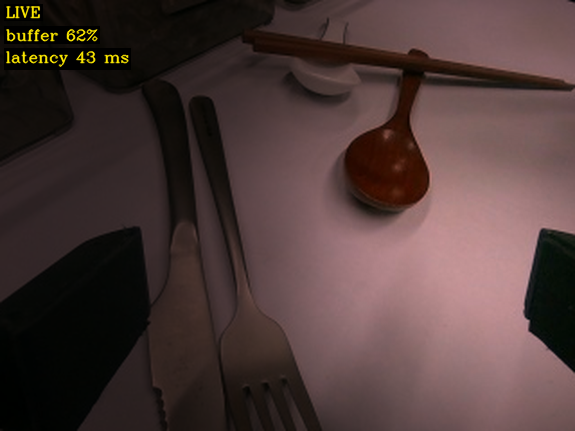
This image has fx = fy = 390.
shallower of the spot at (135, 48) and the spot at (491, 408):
The spot at (491, 408).
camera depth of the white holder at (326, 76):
8.9 inches.
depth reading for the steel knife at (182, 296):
5.4 inches.
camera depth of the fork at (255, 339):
5.2 inches.
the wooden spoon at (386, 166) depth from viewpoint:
7.3 inches.
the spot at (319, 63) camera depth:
9.4 inches.
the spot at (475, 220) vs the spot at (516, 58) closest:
The spot at (475, 220).
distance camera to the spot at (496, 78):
10.8 inches.
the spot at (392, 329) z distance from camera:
5.6 inches.
